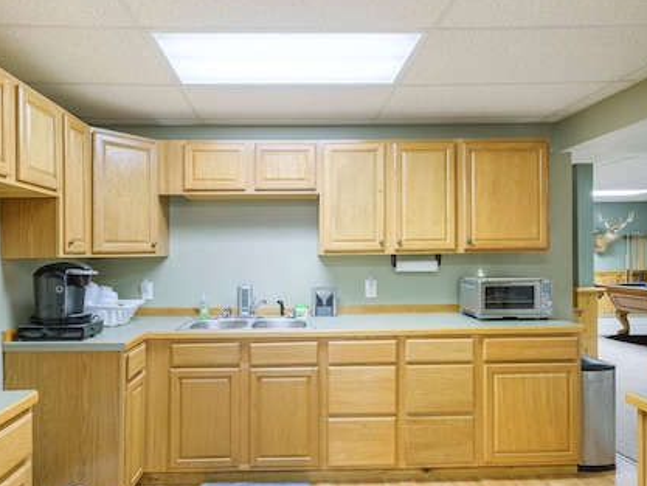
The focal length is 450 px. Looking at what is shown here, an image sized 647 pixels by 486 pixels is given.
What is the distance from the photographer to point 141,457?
8.54 feet

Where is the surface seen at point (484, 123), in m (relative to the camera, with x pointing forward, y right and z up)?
(3.51, 1.18, 0.88)

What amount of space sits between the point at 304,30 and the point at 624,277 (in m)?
10.4

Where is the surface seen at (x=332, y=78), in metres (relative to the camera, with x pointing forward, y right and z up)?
(2.59, 0.04, 0.91)

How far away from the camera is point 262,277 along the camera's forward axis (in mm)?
3379

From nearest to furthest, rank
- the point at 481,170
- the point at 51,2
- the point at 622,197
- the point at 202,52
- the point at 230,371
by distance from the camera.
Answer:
the point at 51,2, the point at 202,52, the point at 230,371, the point at 481,170, the point at 622,197

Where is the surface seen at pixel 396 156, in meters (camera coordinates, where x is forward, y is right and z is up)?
(3.18, 0.49, 0.59)

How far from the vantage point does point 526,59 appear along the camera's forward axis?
2388mm

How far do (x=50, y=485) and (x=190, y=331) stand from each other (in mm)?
1078

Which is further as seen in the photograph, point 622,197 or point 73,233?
point 622,197

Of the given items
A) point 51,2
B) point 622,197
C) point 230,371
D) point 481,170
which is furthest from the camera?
point 622,197

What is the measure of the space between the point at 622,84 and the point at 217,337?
2787mm

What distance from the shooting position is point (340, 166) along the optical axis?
10.3ft

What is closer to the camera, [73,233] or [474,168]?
[73,233]

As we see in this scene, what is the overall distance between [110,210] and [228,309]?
3.49 ft

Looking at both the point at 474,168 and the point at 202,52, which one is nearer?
the point at 202,52

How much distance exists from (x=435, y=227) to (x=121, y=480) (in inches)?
97.3

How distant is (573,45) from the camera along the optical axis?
226 cm

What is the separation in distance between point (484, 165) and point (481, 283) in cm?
80

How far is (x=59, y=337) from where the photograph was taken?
2375mm

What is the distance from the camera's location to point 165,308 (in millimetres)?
3278

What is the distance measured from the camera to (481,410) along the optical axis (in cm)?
288

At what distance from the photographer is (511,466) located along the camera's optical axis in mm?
2910
